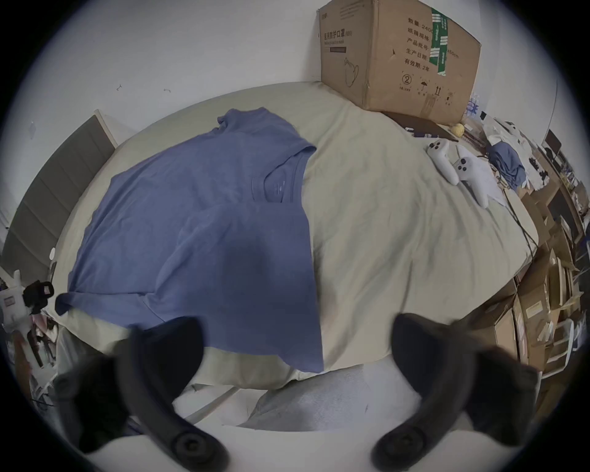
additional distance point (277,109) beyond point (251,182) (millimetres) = 186
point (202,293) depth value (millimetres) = 177
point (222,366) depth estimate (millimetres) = 143
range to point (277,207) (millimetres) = 230
